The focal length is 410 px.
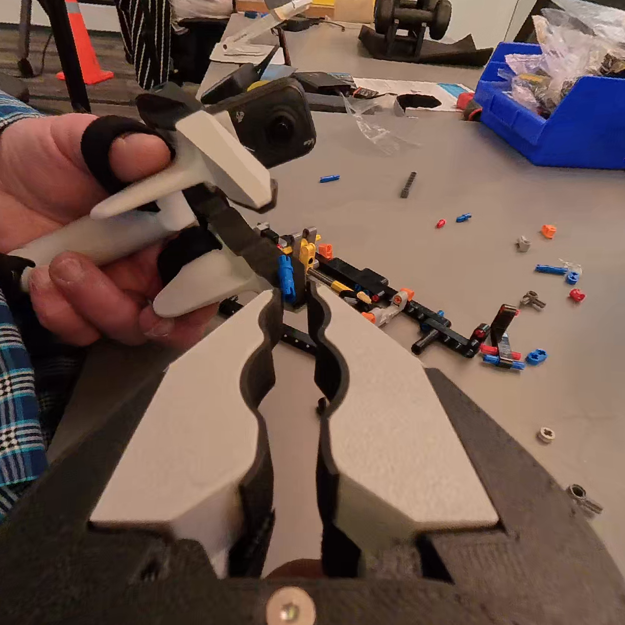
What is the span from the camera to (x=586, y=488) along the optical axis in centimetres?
20.4

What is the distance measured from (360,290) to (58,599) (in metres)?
0.262

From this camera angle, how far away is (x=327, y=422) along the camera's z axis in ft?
0.264

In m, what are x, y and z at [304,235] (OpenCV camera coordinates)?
(-0.007, -0.056, 0.307)

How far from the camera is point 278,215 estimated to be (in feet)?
1.268

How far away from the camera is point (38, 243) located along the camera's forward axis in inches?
7.91

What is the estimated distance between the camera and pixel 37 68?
3.156 metres

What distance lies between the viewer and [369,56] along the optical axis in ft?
3.699

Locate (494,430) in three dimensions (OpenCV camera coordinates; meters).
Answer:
(0.035, 0.023, 0.080)

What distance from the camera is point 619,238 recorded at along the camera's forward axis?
41.6cm

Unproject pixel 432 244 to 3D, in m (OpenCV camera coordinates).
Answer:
(0.105, -0.059, 0.372)

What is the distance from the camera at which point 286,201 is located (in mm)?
410

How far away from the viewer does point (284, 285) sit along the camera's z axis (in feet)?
0.480

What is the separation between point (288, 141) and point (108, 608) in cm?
26.0

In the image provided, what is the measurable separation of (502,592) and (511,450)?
0.027 meters

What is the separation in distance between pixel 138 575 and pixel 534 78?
71.7cm
